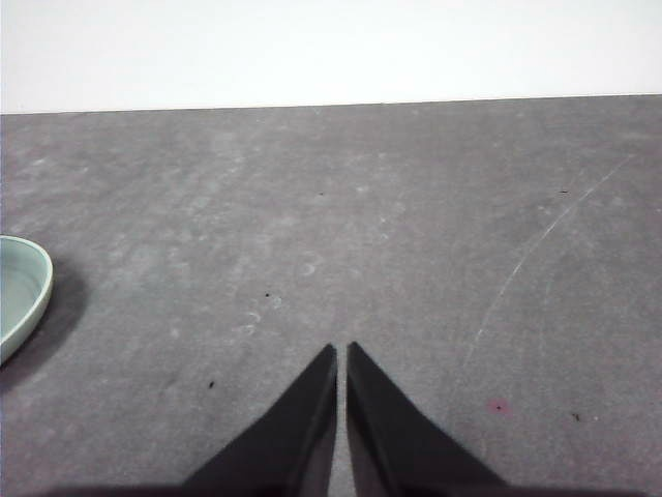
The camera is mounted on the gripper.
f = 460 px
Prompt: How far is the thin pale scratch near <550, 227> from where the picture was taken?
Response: It's about 15.0 inches away.

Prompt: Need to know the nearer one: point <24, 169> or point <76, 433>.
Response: point <76, 433>

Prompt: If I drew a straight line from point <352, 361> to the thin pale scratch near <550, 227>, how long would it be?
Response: Around 12.8 inches, point to point.

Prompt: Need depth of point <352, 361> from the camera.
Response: Around 4.3 inches.

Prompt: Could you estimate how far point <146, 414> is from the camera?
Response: Depth: 10.0 inches.

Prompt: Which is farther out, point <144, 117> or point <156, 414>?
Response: It would be point <144, 117>.

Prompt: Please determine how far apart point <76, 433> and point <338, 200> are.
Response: Approximately 11.0 inches.

